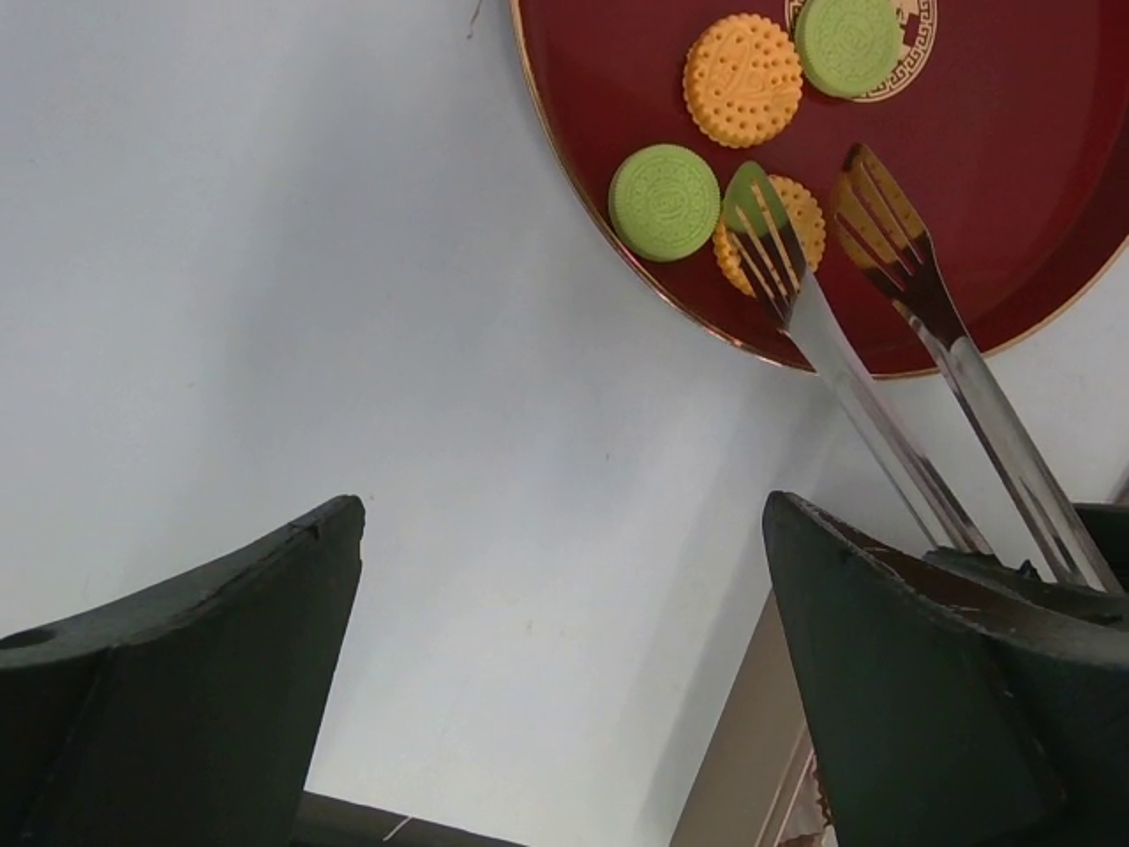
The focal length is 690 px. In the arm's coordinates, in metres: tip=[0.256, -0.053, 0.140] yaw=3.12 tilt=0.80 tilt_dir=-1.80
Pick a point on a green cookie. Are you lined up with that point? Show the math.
Green cookie: pixel (664, 198)
Where the gripper would land if lowered vertically: (498, 441)
Offset right in the image: about 0.065 m
Offset up in the image: about 0.094 m
Image right, in the arm's axes = (cos(yaw), sin(yaw)) = (cos(3.12), sin(3.12)) = (-1.000, 0.022)
Image up, in the arm's axes = (-sin(yaw), cos(yaw)) = (-0.022, -1.000)
Move = offset right * image right + offset up * image up = 0.065 * (-1.000, 0.022) + 0.094 * (-0.022, -1.000) = (-0.067, -0.093) m
New position = tip + move = (0.256, -0.053) + (-0.067, -0.093) = (0.189, -0.146) m
Length of the move = sqrt((-0.067)^2 + (-0.093)^2) = 0.115 m
Lined up (within 0.02 m)? 0.115 >= 0.02, so no
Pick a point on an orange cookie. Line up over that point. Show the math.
Orange cookie: pixel (743, 78)
Where the gripper would land if lowered vertically: (498, 441)
Offset right in the image: about 0.096 m
Offset up in the image: about 0.140 m
Image right, in the arm's axes = (cos(yaw), sin(yaw)) = (cos(3.12), sin(3.12)) = (-1.000, 0.022)
Image up, in the arm's axes = (-sin(yaw), cos(yaw)) = (-0.022, -1.000)
Move = offset right * image right + offset up * image up = 0.096 * (-1.000, 0.022) + 0.140 * (-0.022, -1.000) = (-0.099, -0.138) m
New position = tip + move = (0.256, -0.053) + (-0.099, -0.138) = (0.157, -0.191) m
Length of the move = sqrt((-0.099)^2 + (-0.138)^2) = 0.170 m
Lined up to begin with (within 0.02 m)? 0.170 >= 0.02, so no
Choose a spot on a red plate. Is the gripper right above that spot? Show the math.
Red plate: pixel (1006, 136)
Where the gripper would land if lowered vertically: (498, 441)
Offset right in the image: about 0.228 m
Offset up in the image: about 0.130 m
Image right, in the arm's axes = (cos(yaw), sin(yaw)) = (cos(3.12), sin(3.12)) = (-1.000, 0.022)
Image up, in the arm's axes = (-sin(yaw), cos(yaw)) = (-0.022, -1.000)
Move = offset right * image right + offset up * image up = 0.228 * (-1.000, 0.022) + 0.130 * (-0.022, -1.000) = (-0.231, -0.125) m
New position = tip + move = (0.256, -0.053) + (-0.231, -0.125) = (0.025, -0.178) m
Length of the move = sqrt((-0.231)^2 + (-0.125)^2) = 0.263 m
Lined up (within 0.02 m)? 0.263 >= 0.02, so no
